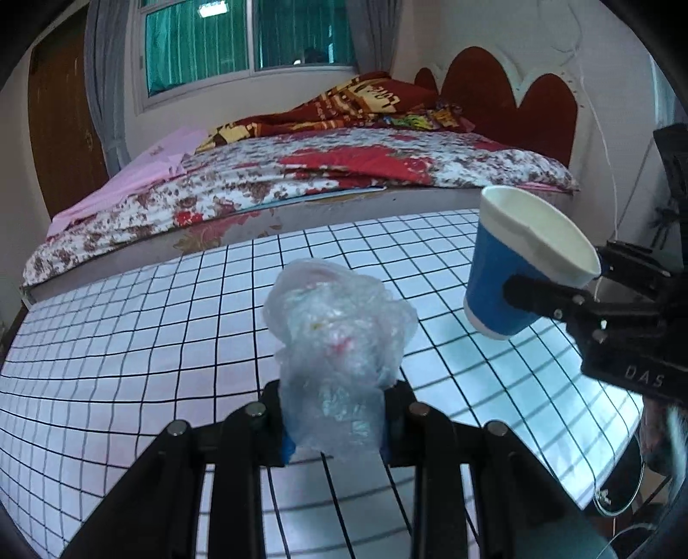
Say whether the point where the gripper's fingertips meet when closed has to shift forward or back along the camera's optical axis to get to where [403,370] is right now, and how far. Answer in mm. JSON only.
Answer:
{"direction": "forward", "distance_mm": 110}

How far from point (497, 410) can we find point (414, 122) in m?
1.34

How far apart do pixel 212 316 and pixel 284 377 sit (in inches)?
10.32

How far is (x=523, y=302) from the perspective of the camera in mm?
111

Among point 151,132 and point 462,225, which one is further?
point 151,132

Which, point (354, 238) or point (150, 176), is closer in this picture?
point (354, 238)

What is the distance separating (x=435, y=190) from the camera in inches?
20.83

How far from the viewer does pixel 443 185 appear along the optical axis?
52.5cm

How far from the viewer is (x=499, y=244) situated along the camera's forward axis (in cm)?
11.8

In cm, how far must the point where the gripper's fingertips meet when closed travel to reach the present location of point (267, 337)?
16.7

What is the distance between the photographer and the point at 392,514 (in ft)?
0.46

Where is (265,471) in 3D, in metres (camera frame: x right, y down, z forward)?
(-0.057, 0.141, 0.170)

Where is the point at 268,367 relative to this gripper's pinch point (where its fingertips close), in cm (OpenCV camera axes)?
(-6.9, 3.8, 11.9)

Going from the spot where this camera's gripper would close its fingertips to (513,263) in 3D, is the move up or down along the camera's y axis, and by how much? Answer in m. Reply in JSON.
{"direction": "up", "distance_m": 0.050}

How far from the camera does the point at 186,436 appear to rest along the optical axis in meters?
0.06

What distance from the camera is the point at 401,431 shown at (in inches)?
2.88

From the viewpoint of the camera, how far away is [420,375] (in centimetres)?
23.4

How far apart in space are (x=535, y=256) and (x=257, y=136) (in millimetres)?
1241

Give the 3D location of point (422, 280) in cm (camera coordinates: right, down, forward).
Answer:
(11.5, -1.8, 33.9)

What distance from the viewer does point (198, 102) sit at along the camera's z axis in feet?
4.08

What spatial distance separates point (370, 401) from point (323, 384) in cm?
1.8

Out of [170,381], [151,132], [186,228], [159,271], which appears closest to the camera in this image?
[170,381]

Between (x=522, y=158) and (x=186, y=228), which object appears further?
(x=522, y=158)

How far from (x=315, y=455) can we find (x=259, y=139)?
115.0cm

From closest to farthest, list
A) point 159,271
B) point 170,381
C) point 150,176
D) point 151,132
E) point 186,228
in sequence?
point 170,381 < point 159,271 < point 186,228 < point 150,176 < point 151,132

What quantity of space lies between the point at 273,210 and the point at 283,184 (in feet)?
0.18

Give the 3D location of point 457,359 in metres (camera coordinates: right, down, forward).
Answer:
(0.123, 0.067, 0.243)
